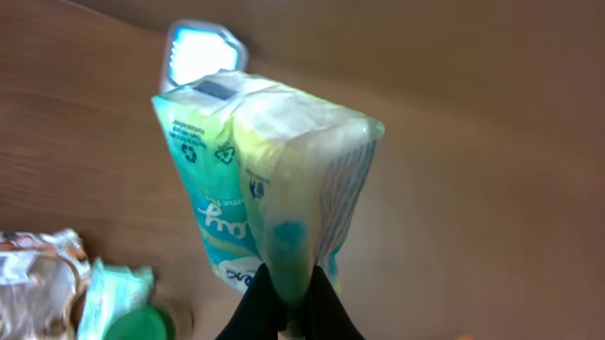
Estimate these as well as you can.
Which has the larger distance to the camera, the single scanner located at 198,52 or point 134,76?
Point 134,76

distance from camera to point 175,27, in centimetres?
52.0 cm

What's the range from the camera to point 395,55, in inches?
16.9 in

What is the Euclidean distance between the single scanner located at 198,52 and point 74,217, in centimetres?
28.9 cm

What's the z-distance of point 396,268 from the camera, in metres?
0.408 m

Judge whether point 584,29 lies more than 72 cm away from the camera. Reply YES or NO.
NO

